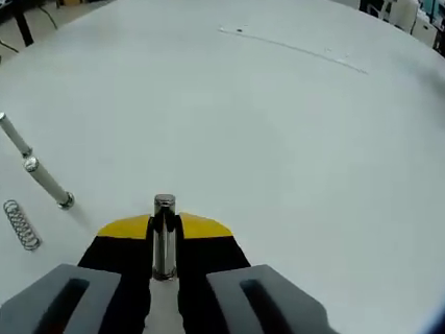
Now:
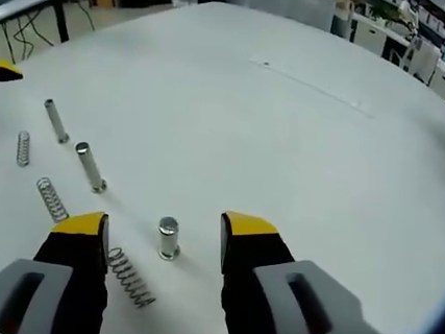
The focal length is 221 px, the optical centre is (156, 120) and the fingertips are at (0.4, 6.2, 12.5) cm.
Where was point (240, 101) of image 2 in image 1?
[214, 76]
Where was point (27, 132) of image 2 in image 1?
out of view
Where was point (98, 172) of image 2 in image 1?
[59, 187]
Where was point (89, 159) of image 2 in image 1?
[44, 174]
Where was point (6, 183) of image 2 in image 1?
out of view
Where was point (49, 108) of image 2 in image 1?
[3, 123]
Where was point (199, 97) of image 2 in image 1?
[168, 78]
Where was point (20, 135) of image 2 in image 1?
out of view
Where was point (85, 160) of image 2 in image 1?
[41, 176]
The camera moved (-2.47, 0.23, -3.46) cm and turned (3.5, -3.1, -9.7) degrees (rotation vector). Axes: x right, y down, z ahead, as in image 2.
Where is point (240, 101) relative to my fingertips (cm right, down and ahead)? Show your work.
Same point in image 1: (214, 76)
Lens distortion: small
With the camera's turn undone = (214, 76) rotated by (-3.5, 3.1, 9.7) degrees = (232, 101)
Shift in x = 232 - 240 = -8 px, too small to triangulate
Depth ≈ 30.8 cm
Right of the camera ≈ 12.3 cm
Down from the camera ≈ -2.8 cm
From the fingertips = (right, down, depth) - fingertips = (12.3, -2.8, 30.8) - (0.4, 6.2, 12.5) = (11.9, -9.0, 18.3) cm
Between the fingers? no
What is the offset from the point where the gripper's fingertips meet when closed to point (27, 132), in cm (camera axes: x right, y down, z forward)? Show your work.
Same point in image 1: out of view, so can't triangulate
Depth ≈ 26.8 cm
Right of the camera ≈ -17.8 cm
Down from the camera ≈ 1.5 cm
From the fingertips = (right, down, depth) - fingertips = (-17.8, 1.5, 26.8) - (0.4, 6.2, 12.5) = (-18.2, -4.7, 14.3) cm
Between the fingers? no
